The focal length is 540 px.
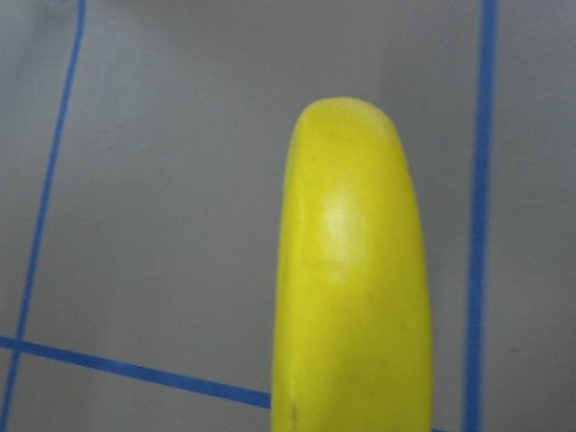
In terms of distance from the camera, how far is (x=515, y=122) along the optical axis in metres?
0.325

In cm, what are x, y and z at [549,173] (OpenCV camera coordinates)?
(15.1, -2.5, 31.1)

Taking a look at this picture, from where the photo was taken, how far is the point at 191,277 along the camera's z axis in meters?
0.426

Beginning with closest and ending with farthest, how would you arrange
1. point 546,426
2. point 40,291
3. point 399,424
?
point 399,424
point 546,426
point 40,291

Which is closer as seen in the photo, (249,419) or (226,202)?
(249,419)

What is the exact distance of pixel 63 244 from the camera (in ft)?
1.651

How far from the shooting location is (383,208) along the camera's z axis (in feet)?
0.432

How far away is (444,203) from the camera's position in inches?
13.23

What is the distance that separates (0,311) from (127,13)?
12.34 inches

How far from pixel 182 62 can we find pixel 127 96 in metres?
0.065

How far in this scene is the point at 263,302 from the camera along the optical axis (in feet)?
1.280

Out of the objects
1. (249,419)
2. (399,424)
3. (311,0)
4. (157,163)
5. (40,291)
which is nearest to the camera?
(399,424)

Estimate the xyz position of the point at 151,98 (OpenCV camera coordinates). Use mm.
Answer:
(-121, -105, 483)

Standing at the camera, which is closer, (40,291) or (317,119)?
(317,119)

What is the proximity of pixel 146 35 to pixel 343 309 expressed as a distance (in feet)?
1.466

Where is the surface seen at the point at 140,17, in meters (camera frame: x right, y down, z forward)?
(-0.139, -0.187, 0.510)

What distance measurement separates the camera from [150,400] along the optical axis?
42.5cm

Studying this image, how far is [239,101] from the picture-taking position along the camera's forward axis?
434 millimetres

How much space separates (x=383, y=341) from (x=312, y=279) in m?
0.021

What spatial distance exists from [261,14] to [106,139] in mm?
183

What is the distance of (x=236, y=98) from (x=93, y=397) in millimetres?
275

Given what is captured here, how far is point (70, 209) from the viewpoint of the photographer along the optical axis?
507 millimetres

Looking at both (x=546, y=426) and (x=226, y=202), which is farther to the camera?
(x=226, y=202)
